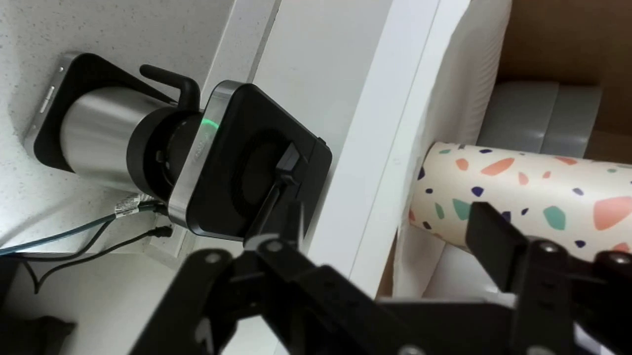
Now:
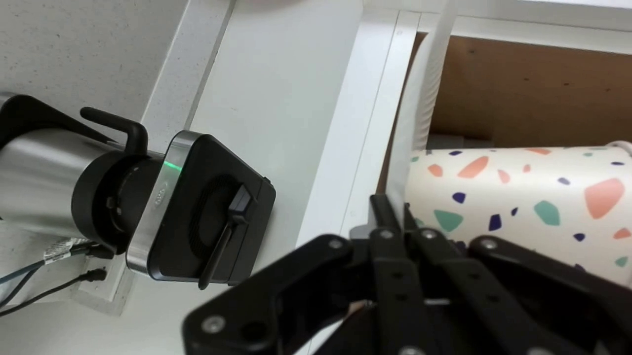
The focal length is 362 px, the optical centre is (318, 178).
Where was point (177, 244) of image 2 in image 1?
[217, 200]
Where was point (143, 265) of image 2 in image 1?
[182, 219]
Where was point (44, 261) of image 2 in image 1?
[115, 215]
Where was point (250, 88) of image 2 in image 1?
[310, 46]
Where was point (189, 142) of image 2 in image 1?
[230, 91]
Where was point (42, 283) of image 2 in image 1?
[117, 236]
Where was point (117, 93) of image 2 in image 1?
[180, 55]
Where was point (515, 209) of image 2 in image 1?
moved
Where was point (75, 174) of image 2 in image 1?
[130, 129]
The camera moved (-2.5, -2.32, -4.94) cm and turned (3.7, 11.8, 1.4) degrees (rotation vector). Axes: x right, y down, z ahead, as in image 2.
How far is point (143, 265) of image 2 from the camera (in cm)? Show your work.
In image 1: (182, 219)
Lens distortion: small
With the camera's turn undone = (182, 219) rotated by (-3.7, -11.8, -1.4) degrees = (88, 253)
Shift in x = 88 - 143 = -55 px
Pixels from centre = 88 - 318 = -230 px
Depth = (focal length * move right - pixels from centre * move ahead) / shift = (362 * (-2.5) - (-230) * (-4.94)) / (-55) = (-905 - 1136.2) / (-55) = -2041.2 / (-55) = 37.1 cm
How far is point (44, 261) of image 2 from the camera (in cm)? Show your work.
In image 1: (115, 215)
Lens distortion: small
With the camera's turn undone = (115, 215) rotated by (-3.7, -11.8, -1.4) degrees = (1, 254)
Shift in x = 1 - 44 = -43 px
Pixels from centre = 1 - 318 = -317 px
Depth = (focal length * move right - pixels from centre * move ahead) / shift = (362 * (-2.5) - (-317) * (-4.94)) / (-43) = (-905 - 1565.98) / (-43) = -2470.98 / (-43) = 57.5 cm
